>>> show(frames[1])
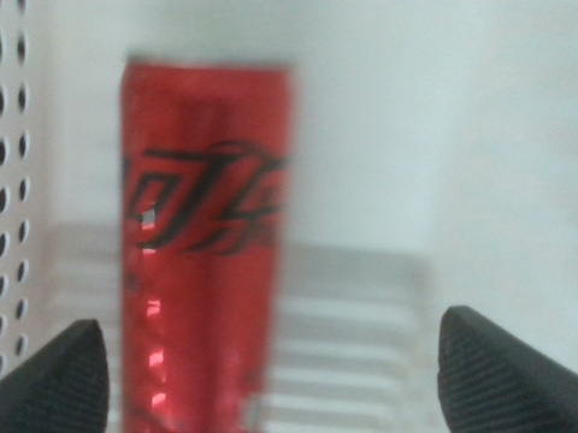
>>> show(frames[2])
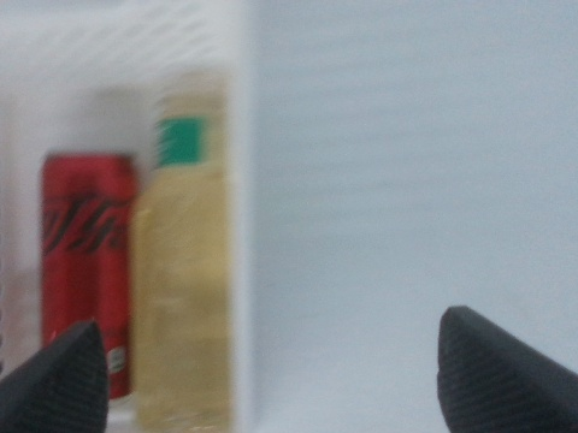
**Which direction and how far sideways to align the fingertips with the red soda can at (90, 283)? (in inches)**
4 inches left.

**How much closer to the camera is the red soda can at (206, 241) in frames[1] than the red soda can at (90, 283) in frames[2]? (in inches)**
5 inches.

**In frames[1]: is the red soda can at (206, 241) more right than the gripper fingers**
No.

